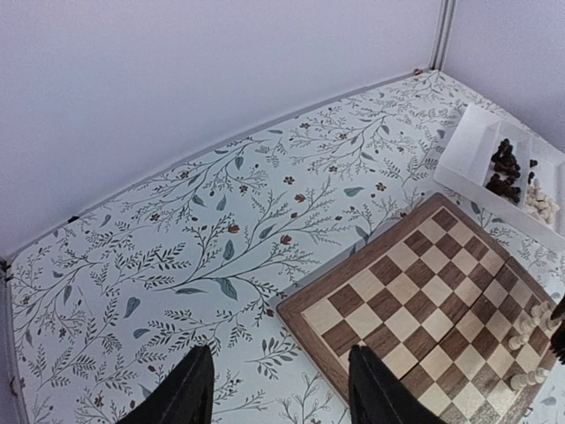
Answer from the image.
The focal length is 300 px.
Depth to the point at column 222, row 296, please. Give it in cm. 34.6
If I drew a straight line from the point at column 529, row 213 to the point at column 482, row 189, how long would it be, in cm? 12.0
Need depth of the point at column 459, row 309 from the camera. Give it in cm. 28.8
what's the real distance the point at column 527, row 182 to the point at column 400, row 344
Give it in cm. 37.7
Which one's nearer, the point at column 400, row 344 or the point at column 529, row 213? point at column 400, row 344
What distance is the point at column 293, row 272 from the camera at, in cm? 36.3
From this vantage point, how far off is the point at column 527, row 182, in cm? 39.8
